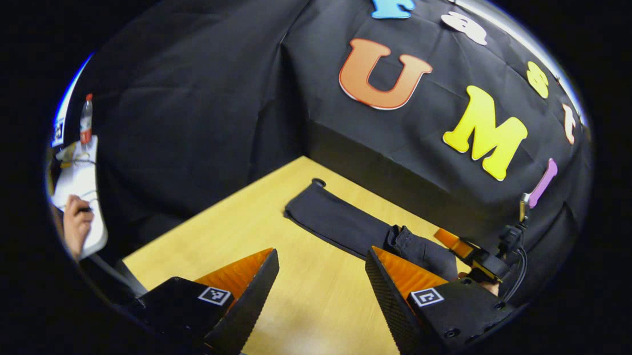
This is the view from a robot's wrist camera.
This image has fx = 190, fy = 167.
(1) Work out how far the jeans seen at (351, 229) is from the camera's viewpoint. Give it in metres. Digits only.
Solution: 0.457
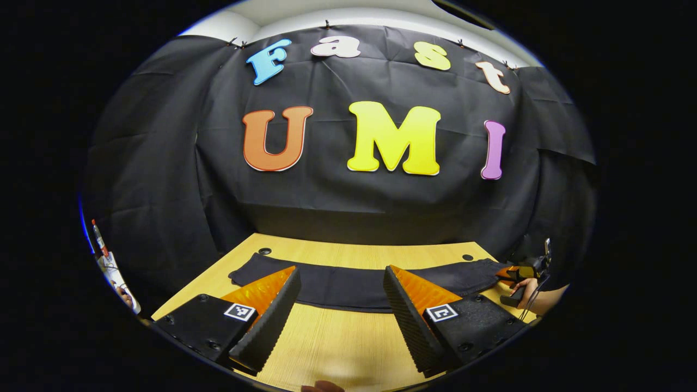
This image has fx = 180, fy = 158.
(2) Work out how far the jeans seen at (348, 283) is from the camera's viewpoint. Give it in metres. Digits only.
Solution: 0.461
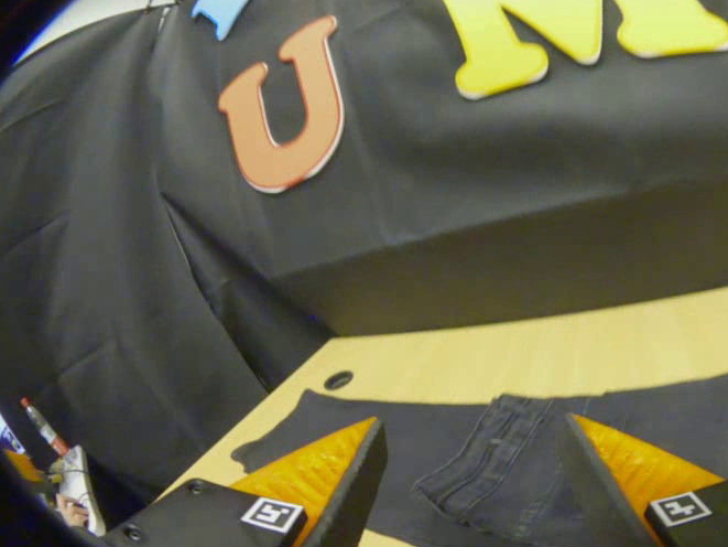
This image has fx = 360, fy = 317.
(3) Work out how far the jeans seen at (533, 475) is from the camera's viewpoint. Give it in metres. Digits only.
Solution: 0.219
